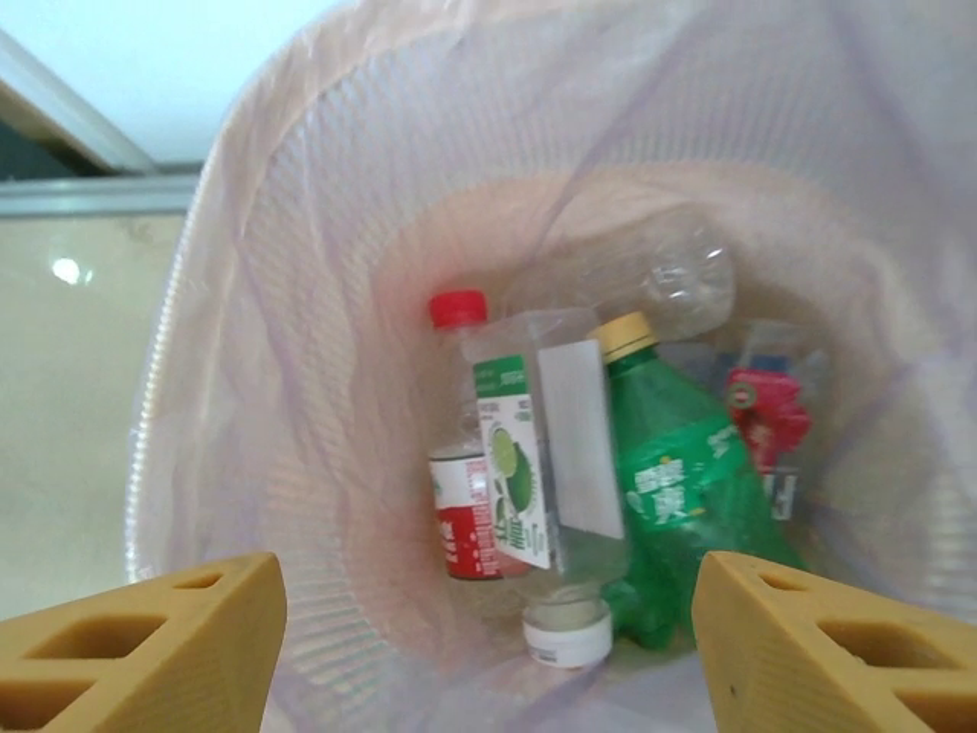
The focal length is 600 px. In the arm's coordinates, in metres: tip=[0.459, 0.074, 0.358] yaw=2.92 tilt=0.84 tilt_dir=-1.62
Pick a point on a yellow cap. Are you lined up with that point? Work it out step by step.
Yellow cap: pixel (629, 335)
Spot straight below the gripper: (572, 585)
Error right in the image ~ 0.033 m
Error up in the image ~ 0.107 m
Image right, in the arm's axes = (cos(yaw), sin(yaw)) = (cos(2.92), sin(2.92)) = (-0.976, 0.220)
Image up, in the arm's axes = (-sin(yaw), cos(yaw)) = (-0.220, -0.976)
Move = error right * image right + error up * image up = 0.033 * (-0.976, 0.220) + 0.107 * (-0.220, -0.976) = (-0.056, -0.097) m
New position = tip + move = (0.459, 0.074) + (-0.056, -0.097) = (0.403, -0.023) m
Distance to move = sqrt((-0.056)**2 + (-0.097)**2) = 0.112 m
Lined up (within 0.02 m)? 0.112 >= 0.02, so no
